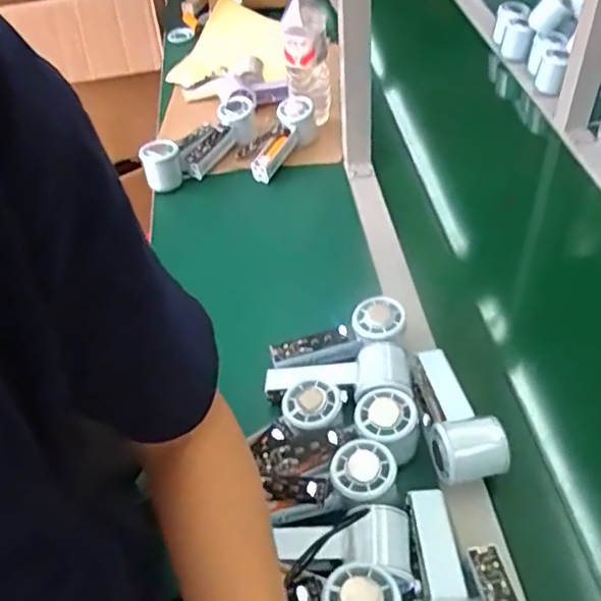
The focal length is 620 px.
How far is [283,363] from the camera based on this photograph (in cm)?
66.3

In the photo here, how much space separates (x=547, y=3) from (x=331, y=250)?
622 mm

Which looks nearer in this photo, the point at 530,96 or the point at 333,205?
the point at 333,205

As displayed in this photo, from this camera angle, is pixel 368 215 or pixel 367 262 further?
pixel 368 215

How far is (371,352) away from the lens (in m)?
0.642

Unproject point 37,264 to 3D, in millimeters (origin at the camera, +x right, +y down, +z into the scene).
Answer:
(-98, -13, 230)

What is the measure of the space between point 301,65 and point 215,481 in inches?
29.12

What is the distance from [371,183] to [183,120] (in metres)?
0.403

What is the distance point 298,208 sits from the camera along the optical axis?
2.892ft

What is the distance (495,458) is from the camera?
22.60 inches

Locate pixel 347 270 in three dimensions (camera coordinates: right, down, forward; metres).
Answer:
(0.058, -0.037, 0.760)

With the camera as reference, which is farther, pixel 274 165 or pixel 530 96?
pixel 530 96

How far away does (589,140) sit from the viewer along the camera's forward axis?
903 millimetres

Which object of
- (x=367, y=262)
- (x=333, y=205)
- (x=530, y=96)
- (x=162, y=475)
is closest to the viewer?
(x=162, y=475)

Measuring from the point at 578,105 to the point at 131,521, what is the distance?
1.317 metres

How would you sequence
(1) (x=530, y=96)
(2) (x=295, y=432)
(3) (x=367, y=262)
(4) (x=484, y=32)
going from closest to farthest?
(2) (x=295, y=432)
(3) (x=367, y=262)
(1) (x=530, y=96)
(4) (x=484, y=32)

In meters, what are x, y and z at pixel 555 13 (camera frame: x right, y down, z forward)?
(0.426, -0.479, 1.030)

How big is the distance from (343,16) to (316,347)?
432mm

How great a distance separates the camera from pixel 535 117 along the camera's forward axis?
1.020 meters

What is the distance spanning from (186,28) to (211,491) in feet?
3.810

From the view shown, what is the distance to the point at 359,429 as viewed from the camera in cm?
57.5

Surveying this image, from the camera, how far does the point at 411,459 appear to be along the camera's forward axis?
626mm

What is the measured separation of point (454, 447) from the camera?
0.565m
